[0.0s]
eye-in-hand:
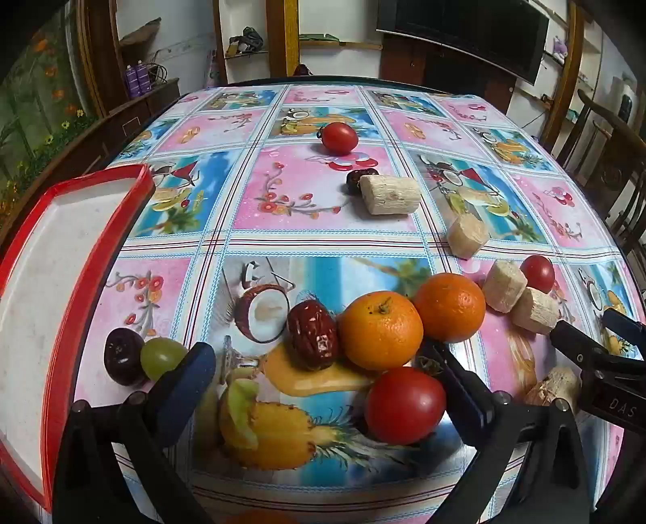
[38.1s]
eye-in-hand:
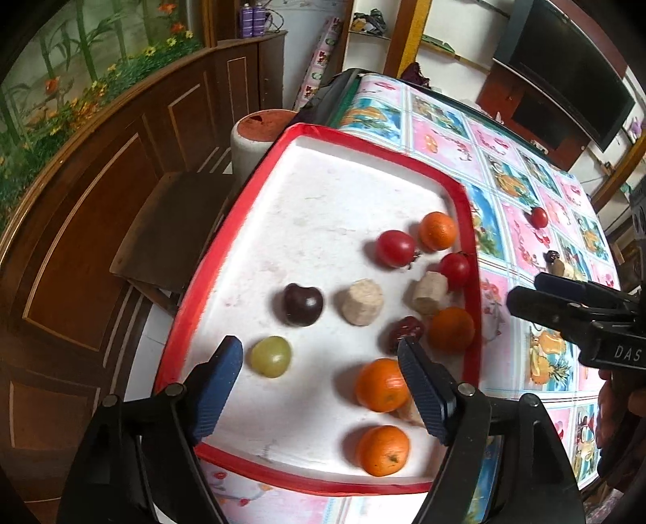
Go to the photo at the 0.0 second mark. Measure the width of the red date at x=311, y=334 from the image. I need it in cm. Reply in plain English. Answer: About 2.2 centimeters across.
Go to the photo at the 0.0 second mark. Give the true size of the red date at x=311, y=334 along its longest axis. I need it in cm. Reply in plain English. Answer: 3.1 centimeters.
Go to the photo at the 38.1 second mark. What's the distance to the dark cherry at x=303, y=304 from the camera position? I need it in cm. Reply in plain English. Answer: 15.4 centimeters, roughly.
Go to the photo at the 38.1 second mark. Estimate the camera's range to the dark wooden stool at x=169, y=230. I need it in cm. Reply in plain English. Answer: The camera is 54.1 centimeters from the dark wooden stool at x=169, y=230.
